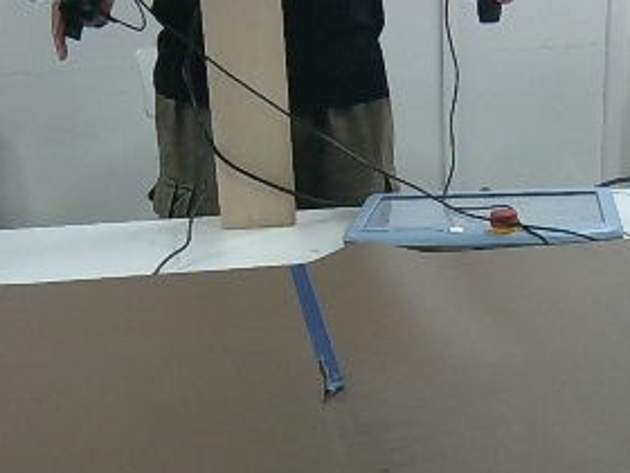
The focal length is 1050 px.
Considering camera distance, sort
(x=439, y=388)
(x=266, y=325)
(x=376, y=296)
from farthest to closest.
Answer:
(x=376, y=296)
(x=266, y=325)
(x=439, y=388)

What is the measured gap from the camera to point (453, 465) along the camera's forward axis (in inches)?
15.86

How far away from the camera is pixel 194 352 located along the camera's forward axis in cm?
55.6

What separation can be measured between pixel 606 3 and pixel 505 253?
6.915 feet

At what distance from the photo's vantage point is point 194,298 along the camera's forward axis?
2.152 feet

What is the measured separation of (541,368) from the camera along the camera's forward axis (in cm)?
50.2

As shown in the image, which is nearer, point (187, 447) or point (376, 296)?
point (187, 447)

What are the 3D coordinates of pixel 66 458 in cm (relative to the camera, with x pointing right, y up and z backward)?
(-10.3, -9.2, -43.3)

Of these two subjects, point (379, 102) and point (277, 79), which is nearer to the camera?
point (277, 79)

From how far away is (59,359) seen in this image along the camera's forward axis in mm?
556

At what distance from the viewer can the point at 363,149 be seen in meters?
1.733

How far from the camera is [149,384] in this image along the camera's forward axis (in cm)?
51.4

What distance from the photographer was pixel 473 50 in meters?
2.636

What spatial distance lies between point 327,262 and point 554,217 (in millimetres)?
511

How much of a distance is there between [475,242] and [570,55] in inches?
67.59

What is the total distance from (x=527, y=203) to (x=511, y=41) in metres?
1.493

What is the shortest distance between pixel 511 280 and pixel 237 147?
0.701 m

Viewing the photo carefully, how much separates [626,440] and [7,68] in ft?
7.594

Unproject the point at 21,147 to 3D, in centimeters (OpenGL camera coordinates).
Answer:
(-69.3, 20.6, -256.7)

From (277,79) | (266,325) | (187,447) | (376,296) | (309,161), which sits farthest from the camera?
(309,161)

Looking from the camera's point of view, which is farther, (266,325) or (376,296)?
(376,296)

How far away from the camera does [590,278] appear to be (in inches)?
25.62

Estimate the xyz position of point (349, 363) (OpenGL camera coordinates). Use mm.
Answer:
(18, -64, -525)
